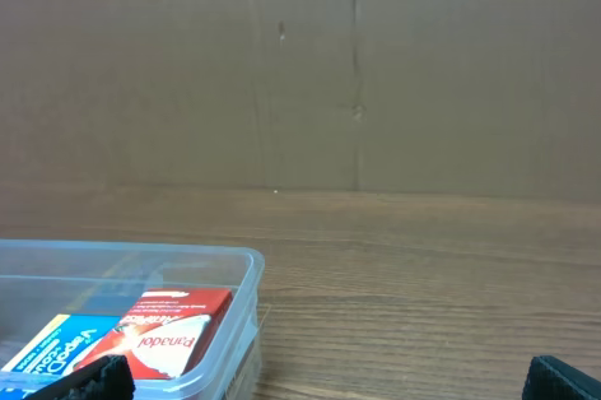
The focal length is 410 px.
Left or right of the claw is the box near (29, 280)?
Answer: The box near (29, 280)? left.
Estimate depth: the box near (29, 280). Use inches. Round it.
Answer: The box near (29, 280) sits about 14 in away.
